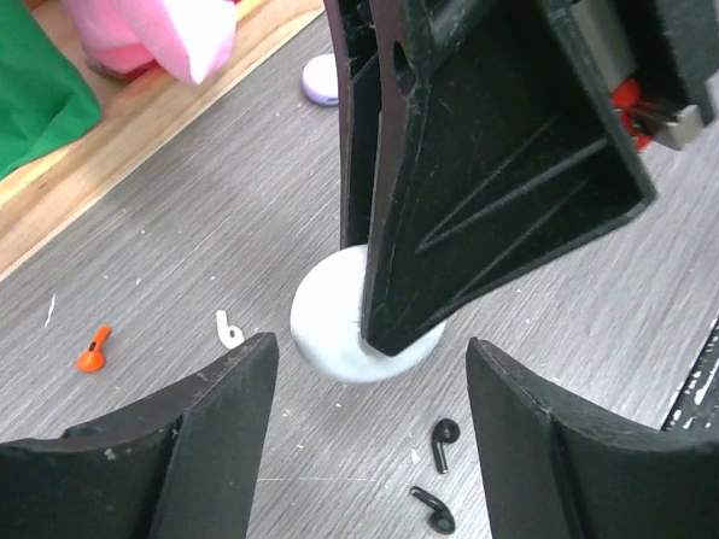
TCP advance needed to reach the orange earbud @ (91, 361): 7 cm
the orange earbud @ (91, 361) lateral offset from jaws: left 18 cm
